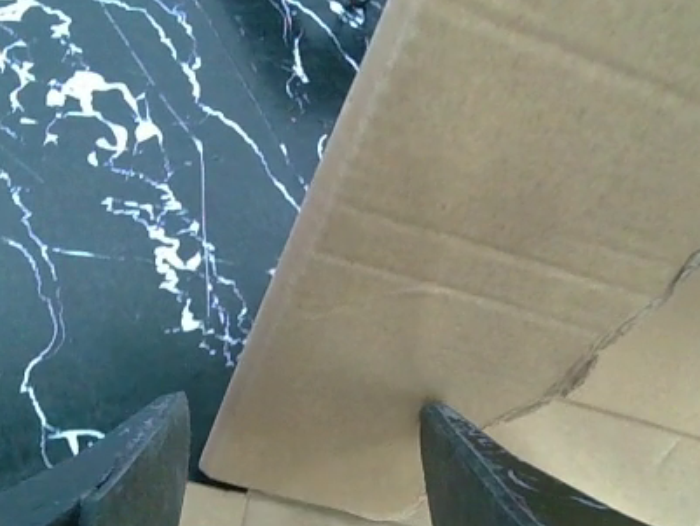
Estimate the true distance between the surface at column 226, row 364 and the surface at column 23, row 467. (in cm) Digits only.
6.5

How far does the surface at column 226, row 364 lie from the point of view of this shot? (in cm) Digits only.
20.9

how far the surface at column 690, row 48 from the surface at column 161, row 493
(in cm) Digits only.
10.7

